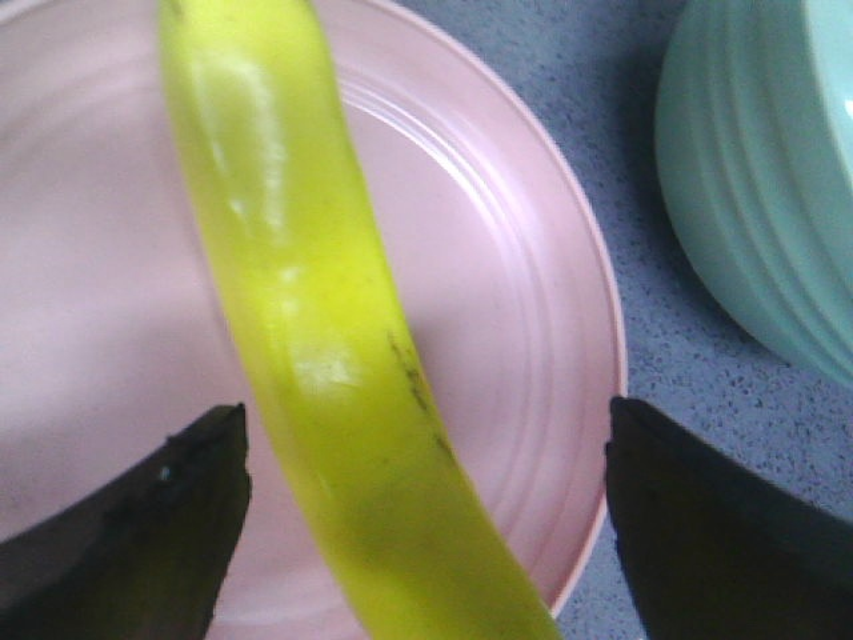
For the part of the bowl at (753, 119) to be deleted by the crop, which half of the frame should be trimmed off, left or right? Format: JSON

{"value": "right"}

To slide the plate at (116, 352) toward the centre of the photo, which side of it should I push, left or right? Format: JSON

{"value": "left"}

